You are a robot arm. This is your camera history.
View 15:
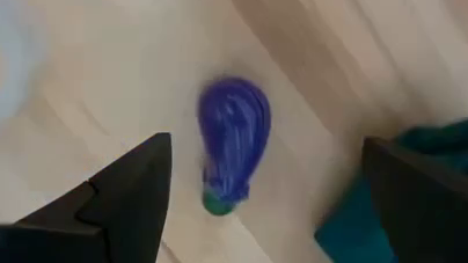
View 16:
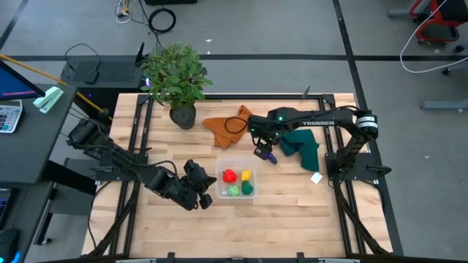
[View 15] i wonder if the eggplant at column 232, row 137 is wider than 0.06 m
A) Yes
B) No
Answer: B)
